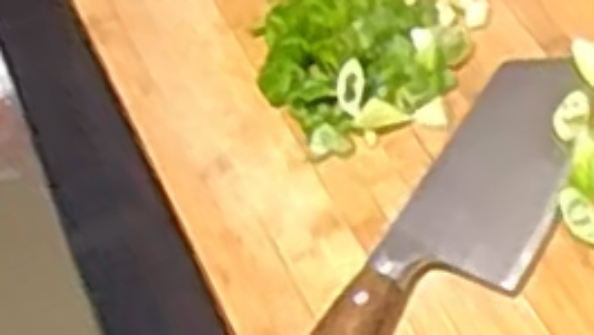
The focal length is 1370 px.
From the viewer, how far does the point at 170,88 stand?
0.832 metres

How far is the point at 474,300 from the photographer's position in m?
0.718

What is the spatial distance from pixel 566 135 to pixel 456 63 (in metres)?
0.086

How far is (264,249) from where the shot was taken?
76.3 centimetres

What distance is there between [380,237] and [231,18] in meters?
0.191

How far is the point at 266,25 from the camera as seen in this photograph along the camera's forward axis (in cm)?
84.7

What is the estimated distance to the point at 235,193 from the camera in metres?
0.784

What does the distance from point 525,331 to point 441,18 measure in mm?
223

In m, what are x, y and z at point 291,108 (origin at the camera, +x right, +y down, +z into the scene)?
(-0.003, -0.035, 0.810)

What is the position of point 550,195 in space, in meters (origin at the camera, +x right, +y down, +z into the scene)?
(0.142, 0.016, 0.759)

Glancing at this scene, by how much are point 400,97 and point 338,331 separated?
17.2 centimetres

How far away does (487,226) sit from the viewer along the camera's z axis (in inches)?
29.71

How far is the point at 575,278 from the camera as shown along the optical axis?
2.400 feet

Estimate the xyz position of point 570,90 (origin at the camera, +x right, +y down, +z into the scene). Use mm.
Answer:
(163, -46, 803)

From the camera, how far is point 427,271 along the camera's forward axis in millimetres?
735

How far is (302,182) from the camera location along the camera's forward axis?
0.789m
